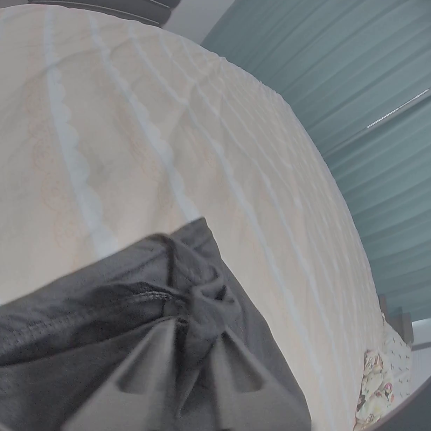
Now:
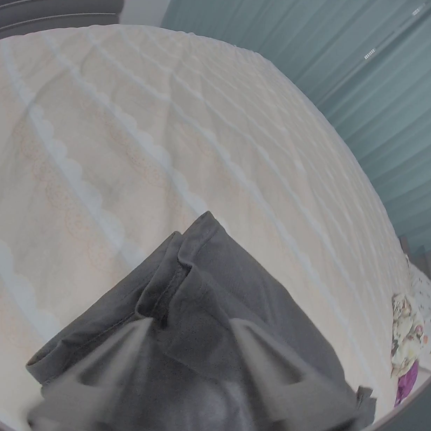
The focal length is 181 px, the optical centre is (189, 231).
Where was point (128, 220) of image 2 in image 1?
[110, 204]
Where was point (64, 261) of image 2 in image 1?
[26, 226]
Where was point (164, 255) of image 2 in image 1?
[139, 251]
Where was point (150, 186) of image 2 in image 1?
[145, 176]
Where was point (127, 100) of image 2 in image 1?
[146, 93]
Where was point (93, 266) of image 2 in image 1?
[55, 242]
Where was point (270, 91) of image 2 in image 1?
[283, 129]
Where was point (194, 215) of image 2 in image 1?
[183, 219]
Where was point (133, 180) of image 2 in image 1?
[128, 165]
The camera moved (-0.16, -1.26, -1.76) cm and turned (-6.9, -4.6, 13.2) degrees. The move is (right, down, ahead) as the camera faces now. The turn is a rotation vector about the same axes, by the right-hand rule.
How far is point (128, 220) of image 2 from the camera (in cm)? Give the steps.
In image 1: (110, 204)
Lens distortion: too large to triangulate
Depth ≈ 13.7 cm
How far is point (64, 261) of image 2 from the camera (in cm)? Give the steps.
In image 1: (26, 226)
Lens distortion: too large to triangulate
Depth ≈ 10.8 cm
